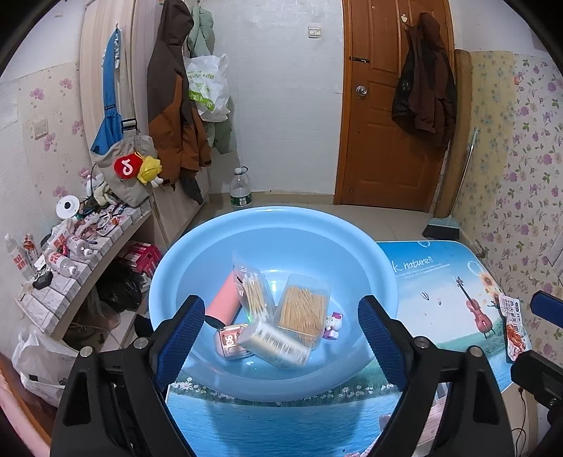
Q1. what is the distance from camera to point x=296, y=133 minus the distance to point x=324, y=277
Answer in metres. Tell me briefly.
A1. Point x=296, y=133 is more remote from the camera than point x=324, y=277 by 1.10 metres.

Q2. Say the depth of point x=330, y=134. Answer in metres. Tell me briefly.
A2. Point x=330, y=134 sits 1.38 metres from the camera.

Q3. Would you say point x=258, y=362 or point x=255, y=153 is farther from the camera? Tell me briefly.
A3. Between point x=258, y=362 and point x=255, y=153, the greater distance from the camera belongs to point x=255, y=153.

Q4. How far apart, point to point, are point x=330, y=134 and point x=255, y=153? Answer in metres. Tell me briefly.
A4. Point x=330, y=134 and point x=255, y=153 sit about 0.57 metres from each other.

Q5. For point x=367, y=144 and point x=321, y=396, whose distance to the camera is larger? Tell me briefly.
A5. Between point x=367, y=144 and point x=321, y=396, the more distant from the lens is point x=367, y=144.

Q6. For the log: distance between point x=296, y=133 and point x=321, y=396? Answer in metres. Tell me briefly.
A6. From point x=296, y=133 to point x=321, y=396 it is 1.52 metres.

Q7. Any idea how far point x=258, y=362 is from point x=324, y=277? Answer in metres. Tell me briefly.
A7. The direct distance between point x=258, y=362 and point x=324, y=277 works out to 0.15 metres.

